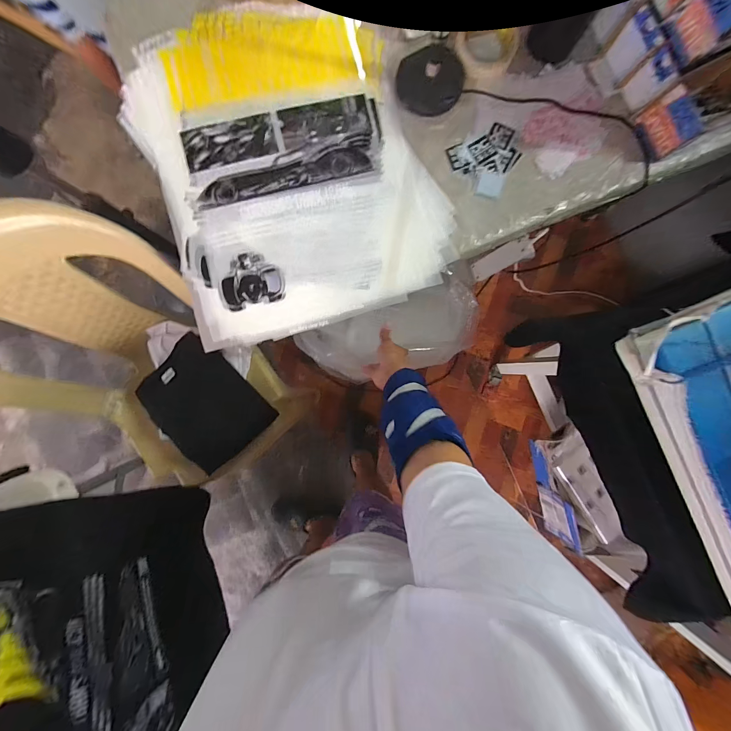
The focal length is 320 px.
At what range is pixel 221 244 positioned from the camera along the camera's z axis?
0.505 m

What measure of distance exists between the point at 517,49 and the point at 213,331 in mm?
664

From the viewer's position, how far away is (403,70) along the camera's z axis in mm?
518

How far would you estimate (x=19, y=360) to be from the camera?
1347 millimetres

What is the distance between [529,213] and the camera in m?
0.526

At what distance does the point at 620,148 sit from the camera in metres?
0.532

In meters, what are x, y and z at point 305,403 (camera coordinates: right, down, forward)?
(-0.239, 0.153, 1.285)

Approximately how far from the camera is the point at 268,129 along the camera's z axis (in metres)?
0.509

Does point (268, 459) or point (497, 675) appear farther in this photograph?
point (268, 459)

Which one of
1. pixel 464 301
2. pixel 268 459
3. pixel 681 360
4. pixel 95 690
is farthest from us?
pixel 268 459

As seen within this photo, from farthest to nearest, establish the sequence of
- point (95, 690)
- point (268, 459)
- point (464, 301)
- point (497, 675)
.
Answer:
point (268, 459)
point (464, 301)
point (95, 690)
point (497, 675)

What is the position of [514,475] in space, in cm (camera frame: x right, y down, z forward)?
(60.1, 44.4, 130.1)

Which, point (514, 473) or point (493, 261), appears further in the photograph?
point (514, 473)

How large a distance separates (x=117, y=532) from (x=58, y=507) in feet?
0.401

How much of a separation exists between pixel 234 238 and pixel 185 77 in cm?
26.3

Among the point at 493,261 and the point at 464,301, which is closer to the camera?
the point at 493,261

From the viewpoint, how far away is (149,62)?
506 millimetres

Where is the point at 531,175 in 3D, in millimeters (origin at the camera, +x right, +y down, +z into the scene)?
(272, -311, 530)

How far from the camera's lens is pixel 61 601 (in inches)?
21.00

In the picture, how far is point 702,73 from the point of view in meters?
0.524

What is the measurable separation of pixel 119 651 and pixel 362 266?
0.722m

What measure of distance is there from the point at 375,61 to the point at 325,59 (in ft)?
0.260

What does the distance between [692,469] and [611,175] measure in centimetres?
47.1
